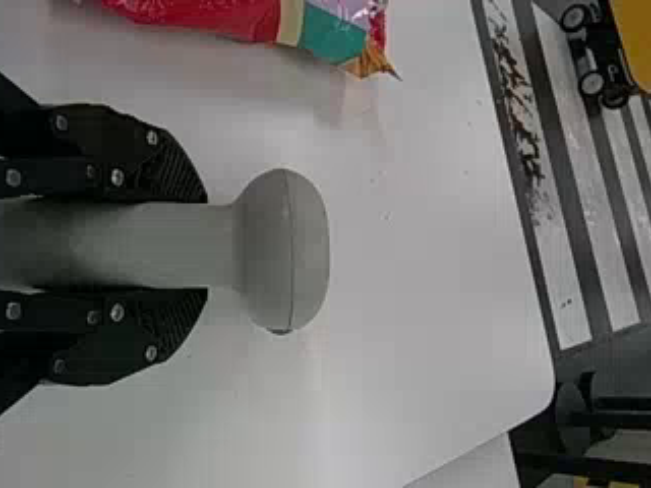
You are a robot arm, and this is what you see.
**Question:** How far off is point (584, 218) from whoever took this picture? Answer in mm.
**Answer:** That's 2624 mm.

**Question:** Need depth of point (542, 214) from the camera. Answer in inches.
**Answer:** 88.9 in or so.

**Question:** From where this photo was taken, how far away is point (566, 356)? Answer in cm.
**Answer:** Close to 206.4 cm.

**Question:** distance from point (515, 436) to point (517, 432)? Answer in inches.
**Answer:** They're about 0.9 in apart.

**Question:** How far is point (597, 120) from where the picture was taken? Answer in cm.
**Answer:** The depth is 323.4 cm.

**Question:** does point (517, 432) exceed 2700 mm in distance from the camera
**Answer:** no

